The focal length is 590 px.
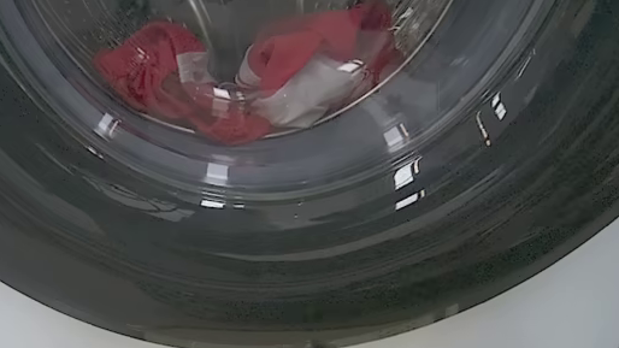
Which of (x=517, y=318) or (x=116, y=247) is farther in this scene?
(x=517, y=318)

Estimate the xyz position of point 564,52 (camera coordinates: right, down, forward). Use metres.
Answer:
(0.120, -0.057, 0.318)

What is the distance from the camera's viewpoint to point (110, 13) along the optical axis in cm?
37.0

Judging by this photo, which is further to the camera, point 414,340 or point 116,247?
point 414,340

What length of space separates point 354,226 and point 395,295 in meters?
0.05

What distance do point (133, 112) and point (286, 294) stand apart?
0.16 meters

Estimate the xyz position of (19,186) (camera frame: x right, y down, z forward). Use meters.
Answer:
(-0.152, 0.005, 0.290)

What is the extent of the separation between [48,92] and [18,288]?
0.11 m

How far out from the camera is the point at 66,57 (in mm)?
346

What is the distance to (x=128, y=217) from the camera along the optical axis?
314 mm

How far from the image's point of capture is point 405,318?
13.92 inches

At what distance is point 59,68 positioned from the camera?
0.32 metres

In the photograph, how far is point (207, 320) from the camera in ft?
1.10

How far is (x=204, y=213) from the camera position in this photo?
1.083 ft

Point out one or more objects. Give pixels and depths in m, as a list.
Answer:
- red clothes [159,77]: 0.392 m

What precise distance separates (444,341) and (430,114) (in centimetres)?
17.4

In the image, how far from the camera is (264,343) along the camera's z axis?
1.151 feet
